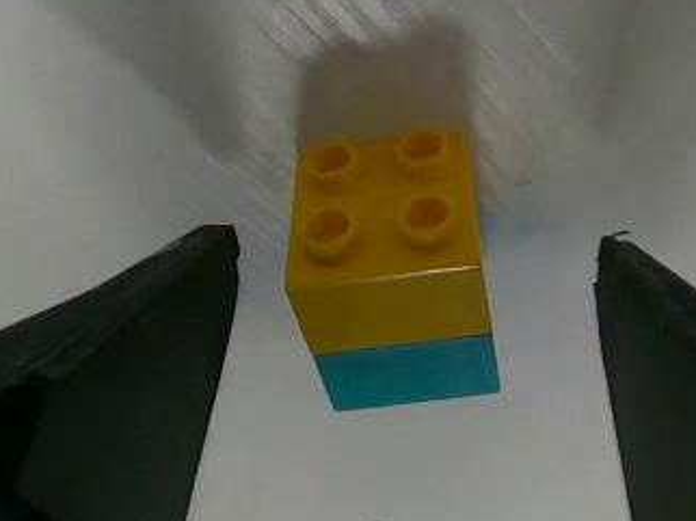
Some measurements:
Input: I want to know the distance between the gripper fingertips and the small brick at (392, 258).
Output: 14 millimetres.
